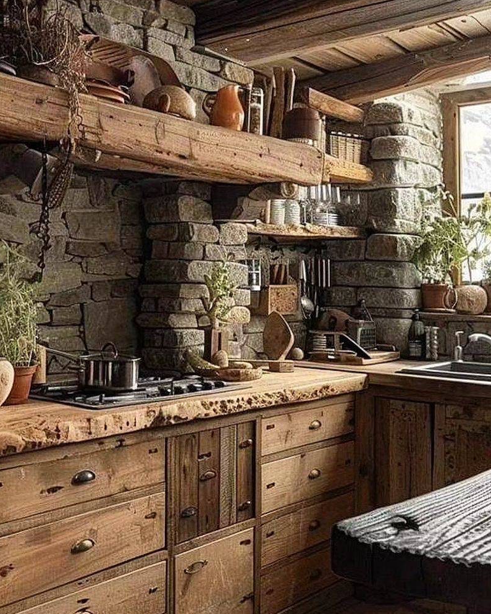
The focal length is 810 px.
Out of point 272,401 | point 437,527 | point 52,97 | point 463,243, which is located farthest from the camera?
point 463,243

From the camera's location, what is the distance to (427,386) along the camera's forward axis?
3.55 meters

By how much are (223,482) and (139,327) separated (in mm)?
993

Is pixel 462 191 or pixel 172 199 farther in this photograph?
pixel 462 191

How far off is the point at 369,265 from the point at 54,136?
8.02 ft

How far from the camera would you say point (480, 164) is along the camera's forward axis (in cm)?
472

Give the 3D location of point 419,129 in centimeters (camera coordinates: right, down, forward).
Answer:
(98, -100, 465)

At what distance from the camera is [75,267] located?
3.44m

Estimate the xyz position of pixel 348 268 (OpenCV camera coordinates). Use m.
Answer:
(0.60, -0.22, 4.76)

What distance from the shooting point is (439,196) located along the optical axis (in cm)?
477

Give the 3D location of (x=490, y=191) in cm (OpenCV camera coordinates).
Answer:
(139, -66, 468)

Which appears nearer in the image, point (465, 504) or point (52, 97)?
point (465, 504)

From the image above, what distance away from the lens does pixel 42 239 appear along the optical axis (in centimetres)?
297

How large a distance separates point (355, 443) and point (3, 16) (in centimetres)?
228

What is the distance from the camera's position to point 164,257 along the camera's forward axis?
368 centimetres

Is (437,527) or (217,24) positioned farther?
(217,24)

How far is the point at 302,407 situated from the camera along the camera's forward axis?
3388 millimetres

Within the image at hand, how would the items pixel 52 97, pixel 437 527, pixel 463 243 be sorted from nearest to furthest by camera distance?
pixel 437 527 → pixel 52 97 → pixel 463 243

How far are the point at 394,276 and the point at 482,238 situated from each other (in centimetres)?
54

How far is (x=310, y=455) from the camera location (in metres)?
3.44

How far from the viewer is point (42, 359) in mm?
3041

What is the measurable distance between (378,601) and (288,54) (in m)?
2.56

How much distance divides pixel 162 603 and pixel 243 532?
1.56ft
